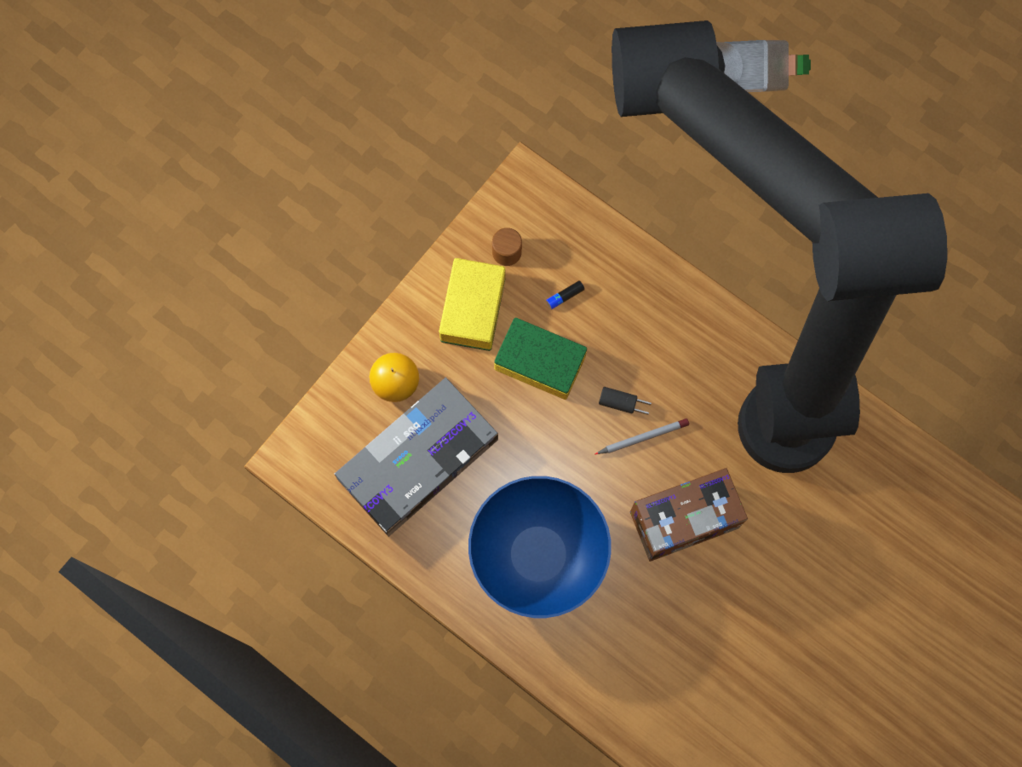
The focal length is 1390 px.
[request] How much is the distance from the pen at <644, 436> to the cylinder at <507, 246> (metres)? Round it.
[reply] roughly 0.3 metres
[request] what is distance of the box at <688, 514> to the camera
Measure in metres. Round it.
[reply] roughly 1.6 metres
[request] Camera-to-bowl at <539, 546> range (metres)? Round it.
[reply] roughly 1.7 metres
